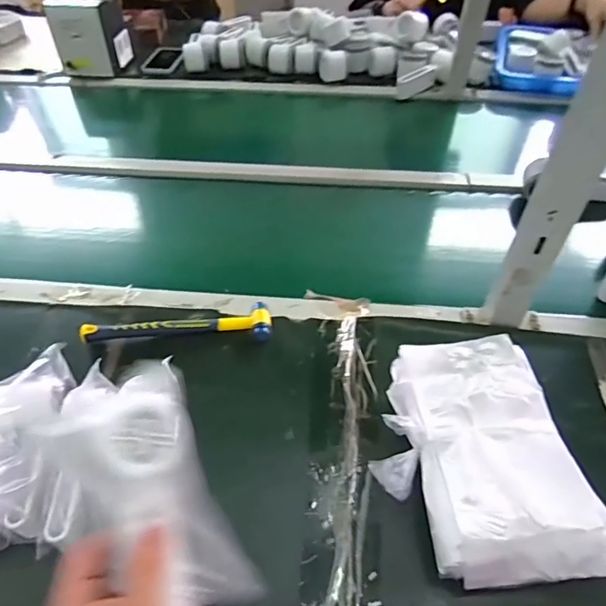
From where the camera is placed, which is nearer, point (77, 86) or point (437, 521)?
point (437, 521)

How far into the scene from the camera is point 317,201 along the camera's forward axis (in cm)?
105.6

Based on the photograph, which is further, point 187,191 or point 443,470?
point 187,191

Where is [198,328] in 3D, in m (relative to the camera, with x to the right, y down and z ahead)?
(-0.136, 0.036, 0.618)

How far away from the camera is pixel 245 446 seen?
0.546 metres

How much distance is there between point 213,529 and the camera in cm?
32.7

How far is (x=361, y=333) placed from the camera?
62.9cm

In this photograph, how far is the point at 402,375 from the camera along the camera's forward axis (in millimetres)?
524

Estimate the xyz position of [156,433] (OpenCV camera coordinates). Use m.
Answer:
(-0.099, 0.089, 0.312)

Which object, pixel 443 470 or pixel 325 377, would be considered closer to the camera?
pixel 443 470

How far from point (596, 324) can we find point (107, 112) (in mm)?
1162

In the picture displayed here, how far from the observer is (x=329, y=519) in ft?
1.539

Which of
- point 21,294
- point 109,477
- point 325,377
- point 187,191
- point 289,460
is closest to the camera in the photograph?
point 109,477

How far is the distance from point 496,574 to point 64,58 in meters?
1.299

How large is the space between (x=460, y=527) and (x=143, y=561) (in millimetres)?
278

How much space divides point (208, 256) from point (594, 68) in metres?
0.780

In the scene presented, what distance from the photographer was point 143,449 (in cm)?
30.4

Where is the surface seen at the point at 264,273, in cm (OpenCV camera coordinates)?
(-8.9, -6.1, 110.0)

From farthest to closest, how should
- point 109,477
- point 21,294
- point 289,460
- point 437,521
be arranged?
point 21,294
point 289,460
point 437,521
point 109,477

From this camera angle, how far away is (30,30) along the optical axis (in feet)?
4.531

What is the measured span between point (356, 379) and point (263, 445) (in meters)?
0.137

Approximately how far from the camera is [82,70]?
116.1 cm

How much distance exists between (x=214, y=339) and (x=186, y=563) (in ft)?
1.078
